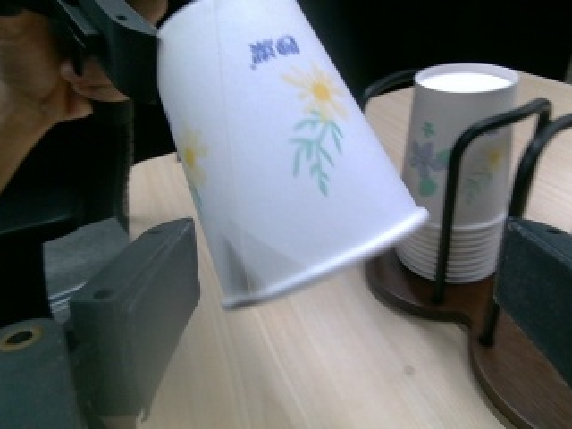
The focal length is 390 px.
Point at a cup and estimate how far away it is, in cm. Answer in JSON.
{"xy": [306, 204], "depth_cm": 9.3}
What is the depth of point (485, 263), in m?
0.24
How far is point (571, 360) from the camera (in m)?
0.07
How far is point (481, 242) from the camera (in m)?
0.23
